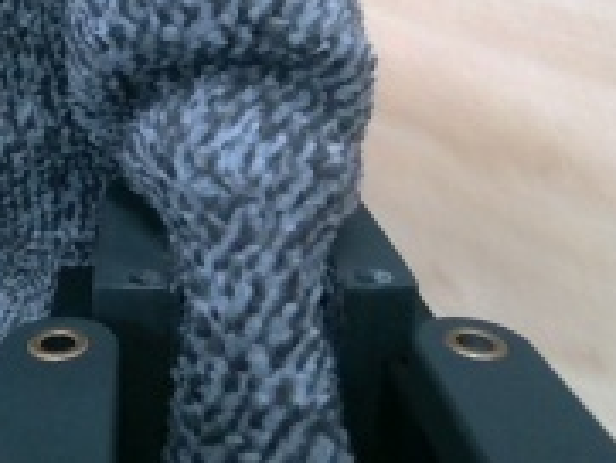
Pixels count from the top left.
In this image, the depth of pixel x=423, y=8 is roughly 33.6 centimeters.
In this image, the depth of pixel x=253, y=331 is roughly 7.7 centimeters.
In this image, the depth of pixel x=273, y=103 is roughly 8.3 centimeters.
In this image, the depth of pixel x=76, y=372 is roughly 6.6 centimeters.
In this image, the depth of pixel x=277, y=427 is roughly 7.6 centimeters.
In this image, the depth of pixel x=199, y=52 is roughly 8.2 centimeters.
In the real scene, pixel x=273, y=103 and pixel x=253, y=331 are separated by 2.5 centimeters, point to point.
